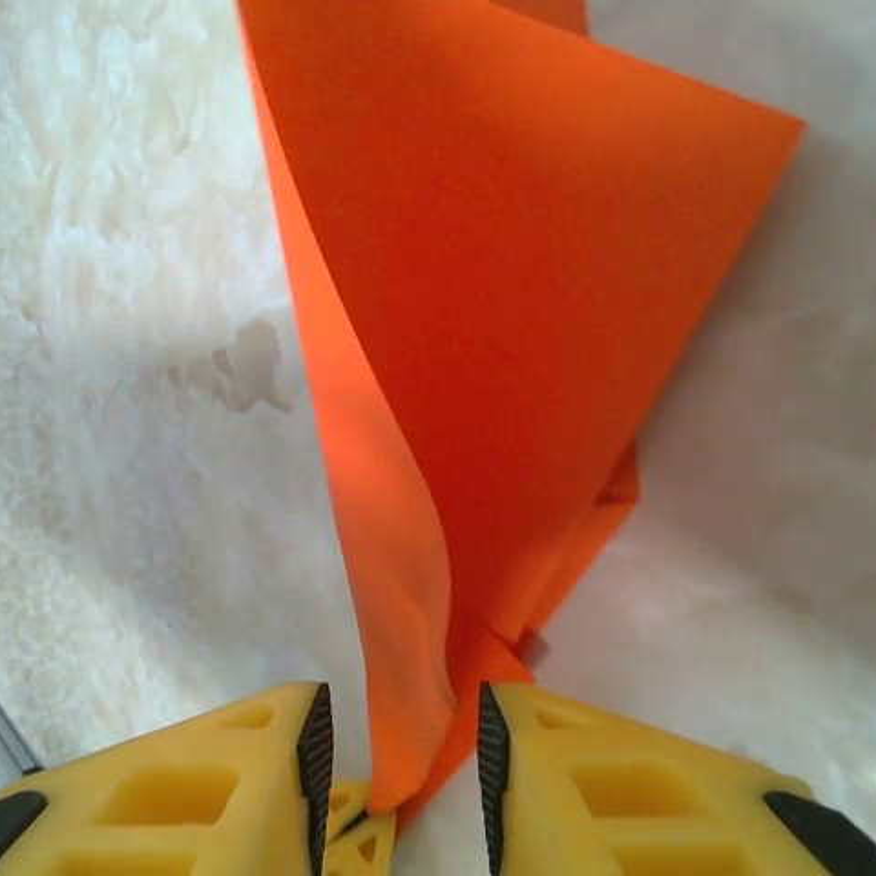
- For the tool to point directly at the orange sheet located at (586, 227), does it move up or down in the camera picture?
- Up
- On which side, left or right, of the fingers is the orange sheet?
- Right
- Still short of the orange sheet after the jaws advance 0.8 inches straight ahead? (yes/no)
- Yes
